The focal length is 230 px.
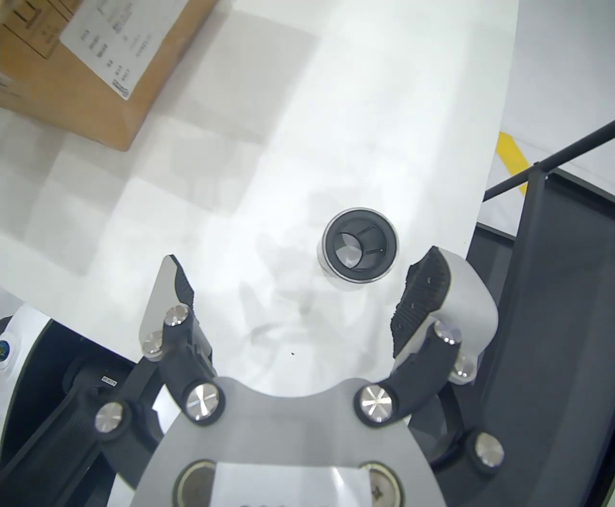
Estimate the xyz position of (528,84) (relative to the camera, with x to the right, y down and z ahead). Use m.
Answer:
(1.086, -0.759, 0.939)

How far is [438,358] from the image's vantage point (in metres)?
0.07

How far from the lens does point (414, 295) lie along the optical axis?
0.09m

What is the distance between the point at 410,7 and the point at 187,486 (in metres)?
0.44

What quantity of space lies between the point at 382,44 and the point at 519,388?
1.879ft

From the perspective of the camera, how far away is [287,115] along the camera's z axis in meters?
0.24

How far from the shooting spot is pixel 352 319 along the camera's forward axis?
223 mm

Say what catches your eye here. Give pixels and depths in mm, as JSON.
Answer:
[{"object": "small hollow black cylinder", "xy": [359, 249], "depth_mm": 223}]

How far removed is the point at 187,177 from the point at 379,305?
0.24m

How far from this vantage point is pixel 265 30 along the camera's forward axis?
255 mm

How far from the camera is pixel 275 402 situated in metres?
0.06

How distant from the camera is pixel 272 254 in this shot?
0.756 feet

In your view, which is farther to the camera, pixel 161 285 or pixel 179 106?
pixel 179 106

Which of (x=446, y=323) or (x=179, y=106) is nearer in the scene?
(x=446, y=323)

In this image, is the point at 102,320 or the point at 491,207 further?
the point at 491,207

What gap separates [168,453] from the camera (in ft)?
0.17

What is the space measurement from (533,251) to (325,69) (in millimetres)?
520

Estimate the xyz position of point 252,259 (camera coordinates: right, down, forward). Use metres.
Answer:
(-0.047, 0.015, 0.230)
